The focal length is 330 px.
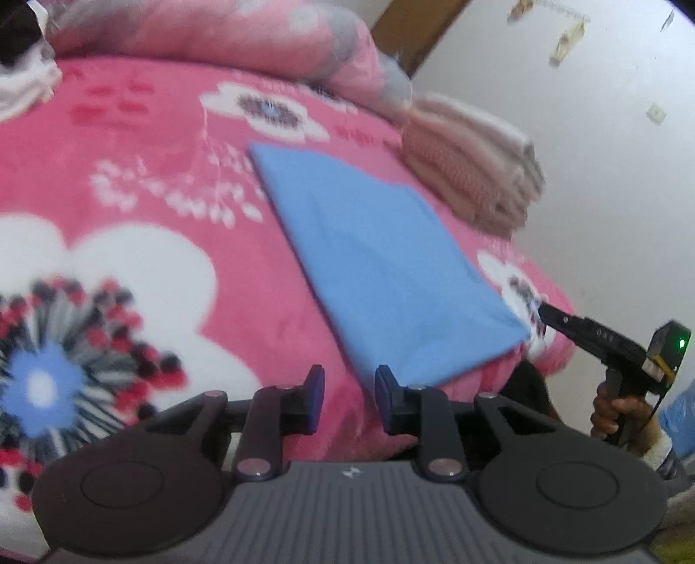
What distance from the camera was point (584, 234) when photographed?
116.8cm

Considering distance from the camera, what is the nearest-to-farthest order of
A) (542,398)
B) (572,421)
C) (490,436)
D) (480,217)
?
1. (490,436)
2. (542,398)
3. (480,217)
4. (572,421)

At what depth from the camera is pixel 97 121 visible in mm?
237

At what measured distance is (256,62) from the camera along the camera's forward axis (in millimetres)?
608

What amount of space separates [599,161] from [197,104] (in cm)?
157.2

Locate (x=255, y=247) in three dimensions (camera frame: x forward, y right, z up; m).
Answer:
(0.229, -0.069, 0.036)

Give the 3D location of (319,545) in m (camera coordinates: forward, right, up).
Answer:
(0.040, -0.005, -0.040)

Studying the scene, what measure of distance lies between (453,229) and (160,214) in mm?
462

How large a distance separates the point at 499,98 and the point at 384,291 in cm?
181.2

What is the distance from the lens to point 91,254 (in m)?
0.146

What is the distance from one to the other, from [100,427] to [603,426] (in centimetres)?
43.6

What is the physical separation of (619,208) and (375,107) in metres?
1.137

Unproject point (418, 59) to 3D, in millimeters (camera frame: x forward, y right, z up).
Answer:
(1810, 493, 1690)

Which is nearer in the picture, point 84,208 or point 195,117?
point 84,208

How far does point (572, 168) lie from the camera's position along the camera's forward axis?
1175 millimetres

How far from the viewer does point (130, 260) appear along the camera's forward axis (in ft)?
0.527

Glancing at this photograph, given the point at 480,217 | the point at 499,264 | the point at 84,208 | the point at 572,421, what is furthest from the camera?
the point at 572,421

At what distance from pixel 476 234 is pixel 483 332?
0.351m

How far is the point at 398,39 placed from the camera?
74.69 inches

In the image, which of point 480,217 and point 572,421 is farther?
point 572,421

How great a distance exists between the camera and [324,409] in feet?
0.566

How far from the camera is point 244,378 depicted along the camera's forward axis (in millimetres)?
156

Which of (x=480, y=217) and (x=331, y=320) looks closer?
(x=331, y=320)
